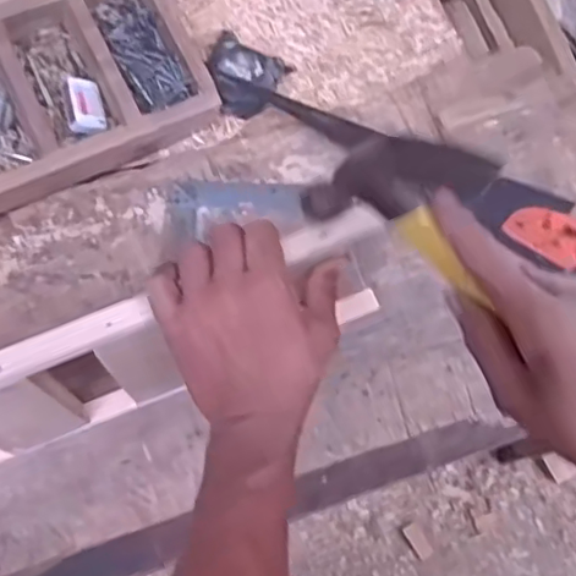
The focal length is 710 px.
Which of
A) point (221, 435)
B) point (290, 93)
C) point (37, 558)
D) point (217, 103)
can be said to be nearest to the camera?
point (221, 435)

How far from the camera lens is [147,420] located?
2.215 feet

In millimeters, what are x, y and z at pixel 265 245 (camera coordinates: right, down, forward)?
(-16, -29, 474)

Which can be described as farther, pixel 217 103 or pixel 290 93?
pixel 290 93

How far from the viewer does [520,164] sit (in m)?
0.800

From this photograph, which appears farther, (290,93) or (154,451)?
(290,93)

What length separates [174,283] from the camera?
467 mm

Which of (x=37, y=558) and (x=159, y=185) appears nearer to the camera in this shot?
(x=37, y=558)

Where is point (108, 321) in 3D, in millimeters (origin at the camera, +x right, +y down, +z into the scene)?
(-122, 22, 473)

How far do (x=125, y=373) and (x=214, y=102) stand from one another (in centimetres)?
33.5

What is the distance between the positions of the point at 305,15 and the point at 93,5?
0.835 feet

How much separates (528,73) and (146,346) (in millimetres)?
569

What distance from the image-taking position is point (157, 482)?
26.28 inches

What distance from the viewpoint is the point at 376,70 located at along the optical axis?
0.839 metres

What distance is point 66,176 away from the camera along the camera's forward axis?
0.688 metres

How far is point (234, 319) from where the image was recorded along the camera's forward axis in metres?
0.451

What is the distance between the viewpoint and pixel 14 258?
2.330ft

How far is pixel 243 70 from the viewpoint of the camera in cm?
77.6

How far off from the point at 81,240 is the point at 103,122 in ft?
0.405

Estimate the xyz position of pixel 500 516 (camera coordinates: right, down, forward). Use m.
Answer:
(0.402, 0.435, 1.413)

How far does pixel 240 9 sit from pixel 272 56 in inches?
2.82

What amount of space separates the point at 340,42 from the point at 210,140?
20.4cm

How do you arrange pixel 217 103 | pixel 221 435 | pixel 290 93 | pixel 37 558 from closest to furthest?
1. pixel 221 435
2. pixel 37 558
3. pixel 217 103
4. pixel 290 93
